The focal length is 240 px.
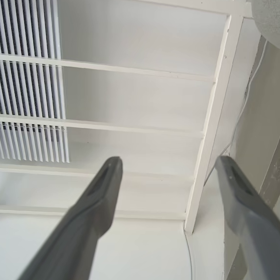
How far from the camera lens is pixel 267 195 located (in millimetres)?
753

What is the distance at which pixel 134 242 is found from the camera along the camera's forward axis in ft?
3.257

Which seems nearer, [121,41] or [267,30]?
[267,30]

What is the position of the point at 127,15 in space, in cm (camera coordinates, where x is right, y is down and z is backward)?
(-4.4, -46.0, -89.0)

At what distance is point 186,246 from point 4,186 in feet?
2.731

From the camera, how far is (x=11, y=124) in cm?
90.2

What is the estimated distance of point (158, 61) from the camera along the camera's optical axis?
960 millimetres

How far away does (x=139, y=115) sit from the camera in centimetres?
106.2

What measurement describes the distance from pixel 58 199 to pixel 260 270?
3.589 feet

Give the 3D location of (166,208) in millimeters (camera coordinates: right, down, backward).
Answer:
(119, 302, -1038)

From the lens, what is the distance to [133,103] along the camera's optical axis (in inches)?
40.87

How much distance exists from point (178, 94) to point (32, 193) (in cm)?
76.2

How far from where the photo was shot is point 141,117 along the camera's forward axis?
1.068m

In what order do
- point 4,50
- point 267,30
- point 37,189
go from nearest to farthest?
1. point 267,30
2. point 4,50
3. point 37,189

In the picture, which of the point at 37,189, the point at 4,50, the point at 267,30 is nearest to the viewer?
the point at 267,30

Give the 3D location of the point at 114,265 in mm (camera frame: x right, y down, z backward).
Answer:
(-100, 510, -962)

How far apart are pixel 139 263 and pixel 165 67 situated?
809 mm

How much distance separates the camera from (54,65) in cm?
78.7

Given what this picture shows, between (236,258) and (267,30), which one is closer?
(267,30)

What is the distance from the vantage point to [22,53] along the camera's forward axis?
780 millimetres

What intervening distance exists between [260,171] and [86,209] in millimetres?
798

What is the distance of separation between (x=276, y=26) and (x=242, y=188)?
1.080ft
